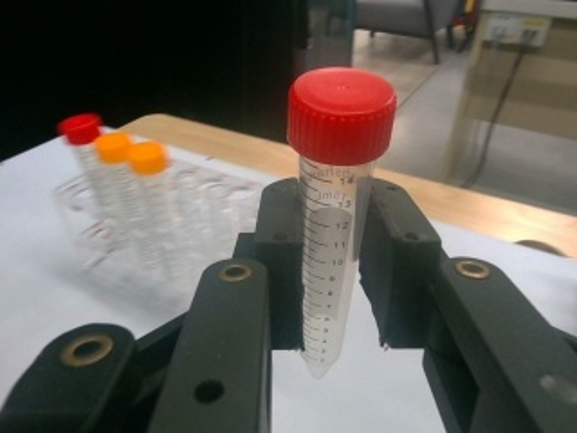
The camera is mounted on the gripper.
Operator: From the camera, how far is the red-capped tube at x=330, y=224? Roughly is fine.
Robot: 8 cm
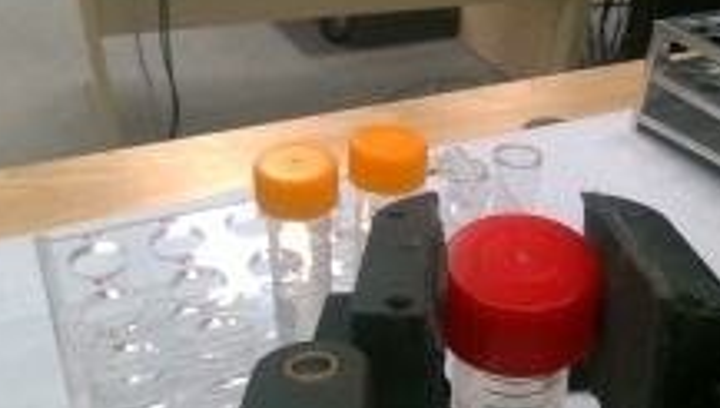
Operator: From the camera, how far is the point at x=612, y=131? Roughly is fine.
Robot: 46 cm
